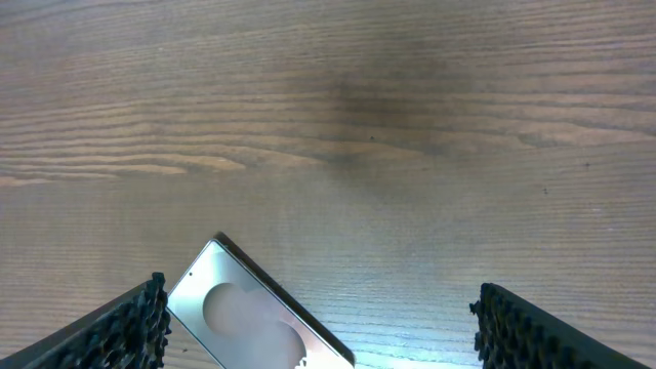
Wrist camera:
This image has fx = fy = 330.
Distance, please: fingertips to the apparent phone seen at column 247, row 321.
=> My estimate: 21.5 centimetres.
